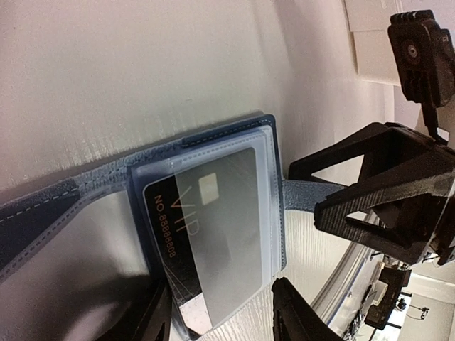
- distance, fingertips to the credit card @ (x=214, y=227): 1.1 in
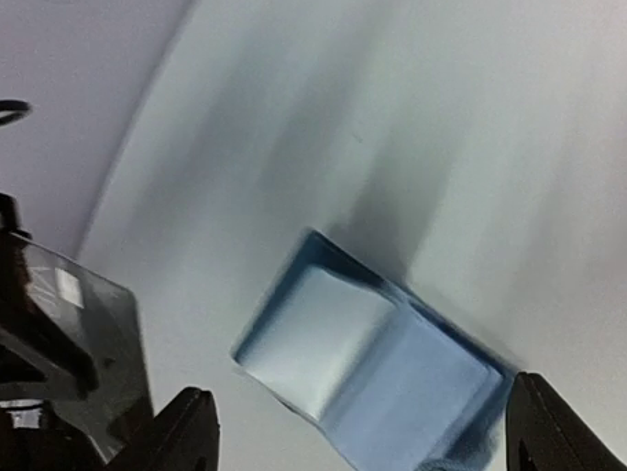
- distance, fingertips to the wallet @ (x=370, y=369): 6.3 in
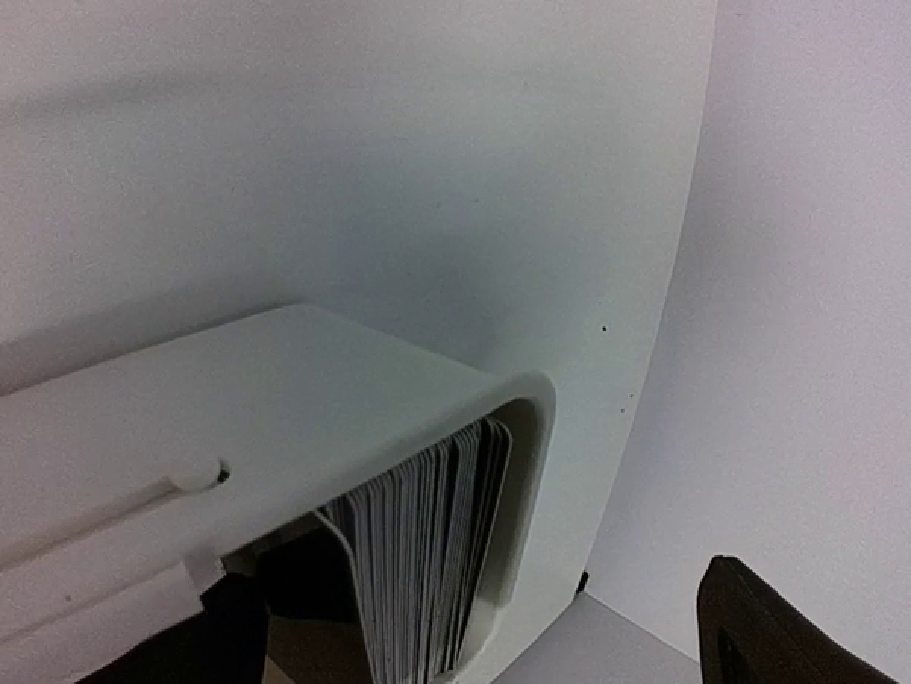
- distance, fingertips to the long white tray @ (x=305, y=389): 2.1 in
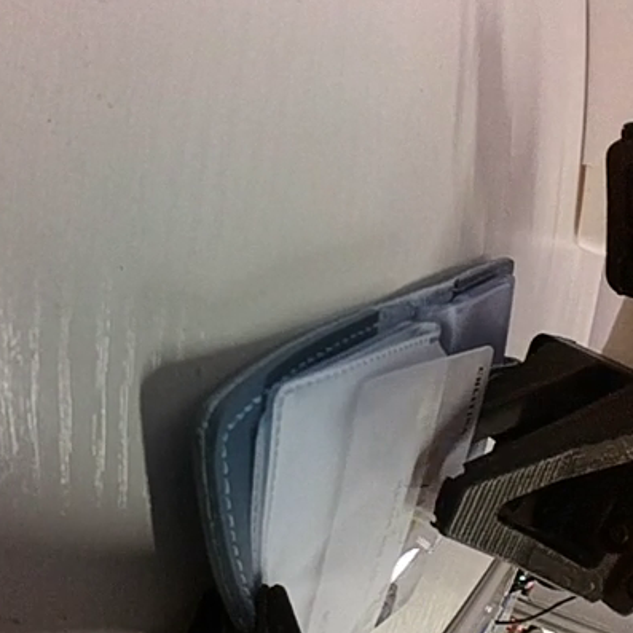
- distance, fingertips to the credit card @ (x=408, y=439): 2.2 in
